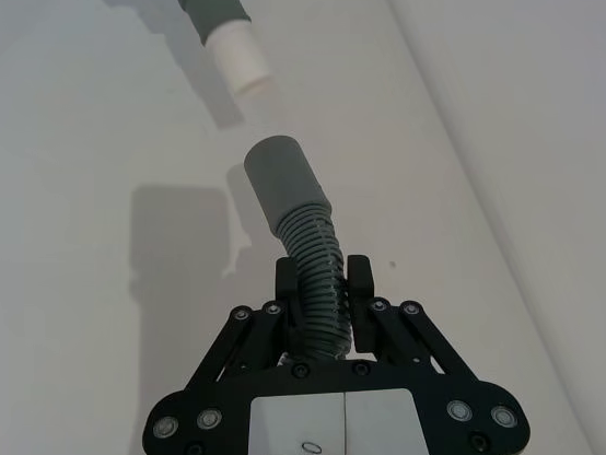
In camera coordinates, point (503, 208) has a depth of 34.7 centimetres.
In this image, the depth of point (73, 277) is roughly 18.3 centimetres.
Looking through the camera, point (113, 56) is about 23.1 centimetres away.
Point (74, 241) appears at a camera distance of 18.9 centimetres.
